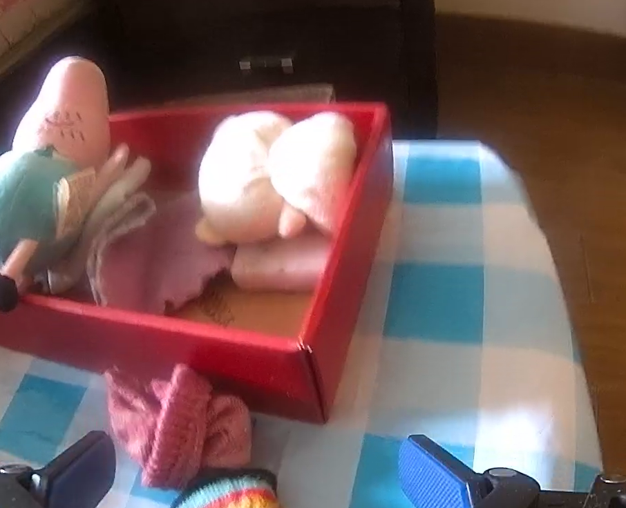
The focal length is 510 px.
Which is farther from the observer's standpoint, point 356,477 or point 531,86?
point 531,86

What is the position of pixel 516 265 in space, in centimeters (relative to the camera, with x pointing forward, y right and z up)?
(29.4, 12.3, -0.4)

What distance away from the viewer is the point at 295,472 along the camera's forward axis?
22.7 cm

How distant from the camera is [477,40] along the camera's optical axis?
3.381 ft

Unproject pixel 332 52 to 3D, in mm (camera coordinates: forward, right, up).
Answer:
(752, 34, 311)

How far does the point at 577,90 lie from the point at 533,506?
3.586 ft

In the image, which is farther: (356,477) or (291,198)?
(291,198)

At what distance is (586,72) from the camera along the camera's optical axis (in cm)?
99.6

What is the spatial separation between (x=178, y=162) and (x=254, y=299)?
143mm

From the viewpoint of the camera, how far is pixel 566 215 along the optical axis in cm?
69.7

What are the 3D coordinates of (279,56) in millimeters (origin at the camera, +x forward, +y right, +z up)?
(776, -47, 314)

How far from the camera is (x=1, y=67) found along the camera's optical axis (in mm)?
591

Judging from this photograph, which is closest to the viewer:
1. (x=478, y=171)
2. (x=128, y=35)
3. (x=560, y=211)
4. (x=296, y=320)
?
(x=296, y=320)

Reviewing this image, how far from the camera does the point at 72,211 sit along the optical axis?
0.907 ft

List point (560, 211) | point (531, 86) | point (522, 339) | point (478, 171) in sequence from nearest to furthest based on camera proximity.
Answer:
1. point (522, 339)
2. point (478, 171)
3. point (560, 211)
4. point (531, 86)

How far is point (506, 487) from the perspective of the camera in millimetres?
82

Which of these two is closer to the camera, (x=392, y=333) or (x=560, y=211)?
(x=392, y=333)

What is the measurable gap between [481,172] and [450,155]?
0.099ft

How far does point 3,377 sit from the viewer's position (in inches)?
11.42

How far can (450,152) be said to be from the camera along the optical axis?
0.381m

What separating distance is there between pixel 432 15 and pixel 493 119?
0.275m

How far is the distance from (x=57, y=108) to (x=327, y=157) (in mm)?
186

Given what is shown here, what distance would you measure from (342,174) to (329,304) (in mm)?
82
